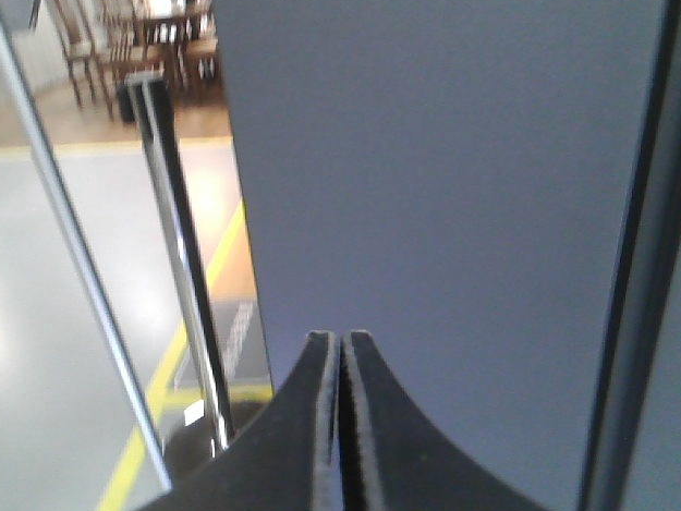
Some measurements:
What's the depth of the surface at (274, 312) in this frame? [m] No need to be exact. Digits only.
0.61
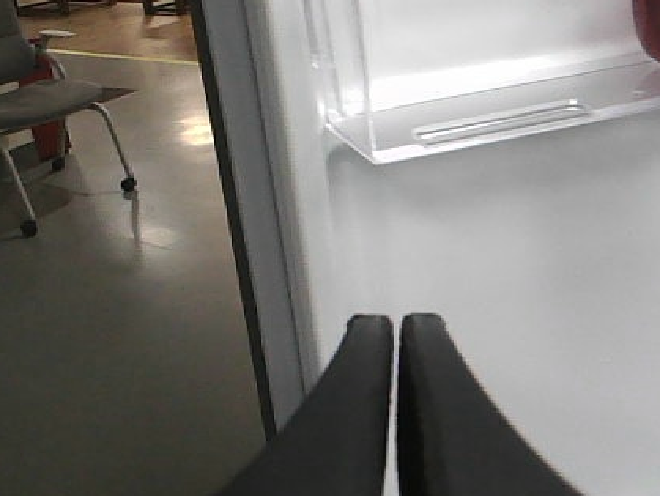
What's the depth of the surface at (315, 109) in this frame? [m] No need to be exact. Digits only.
0.41
